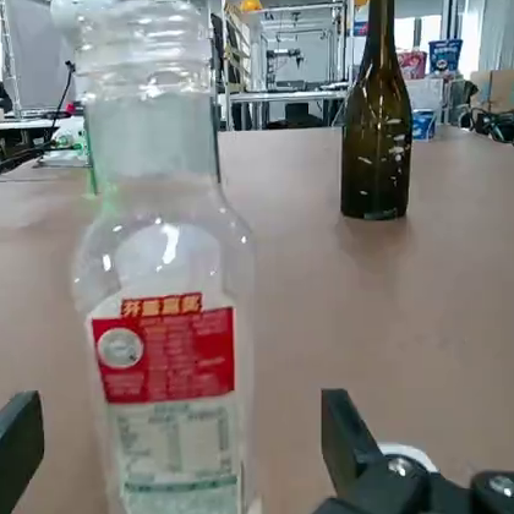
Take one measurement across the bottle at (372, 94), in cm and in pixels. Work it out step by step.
Real size ≈ 7.0 cm
Endpoints: (348, 93), (407, 96)
Size in pixels = √((407 - 348)² + (96 - 93)²) = 59 px
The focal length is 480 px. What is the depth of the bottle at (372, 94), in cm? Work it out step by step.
Distance from the camera = focal length × real size / size in pixels = 480 × 7.0 / 59 = 56.9 cm
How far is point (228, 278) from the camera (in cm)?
14.5
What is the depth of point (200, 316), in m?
0.138
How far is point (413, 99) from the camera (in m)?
1.372
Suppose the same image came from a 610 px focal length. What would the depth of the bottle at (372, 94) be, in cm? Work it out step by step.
Distance from the camera = focal length × real size / size in pixels = 610 × 7.0 / 59 = 72.4 cm
